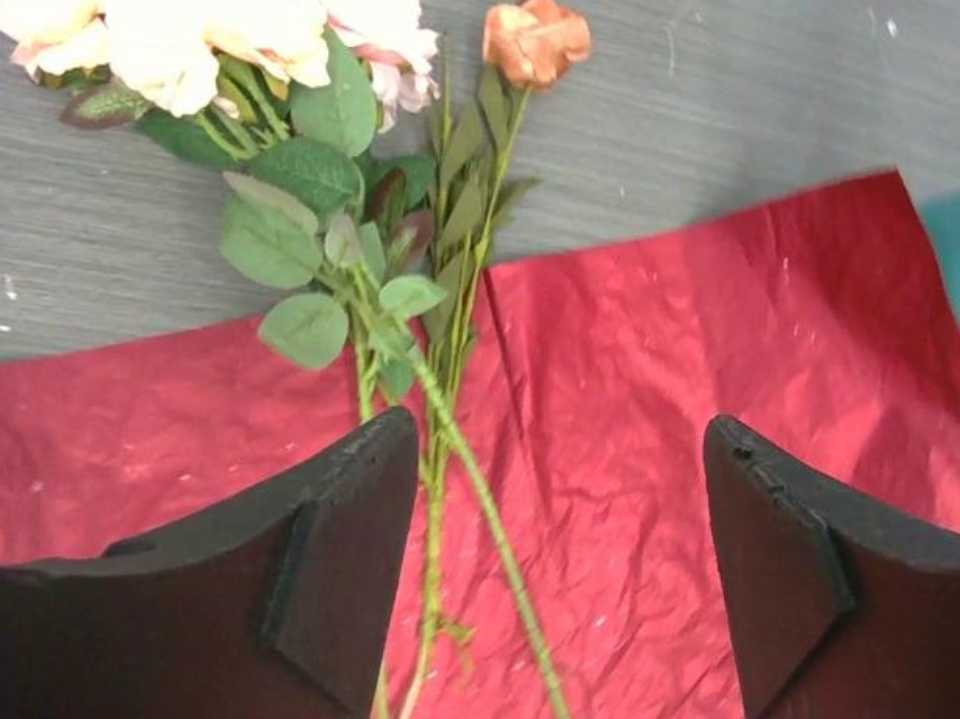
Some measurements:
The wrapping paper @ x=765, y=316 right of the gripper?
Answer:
yes
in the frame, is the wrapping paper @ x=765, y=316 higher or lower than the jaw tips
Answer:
higher
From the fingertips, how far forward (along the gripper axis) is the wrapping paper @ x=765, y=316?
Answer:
~17.1 cm
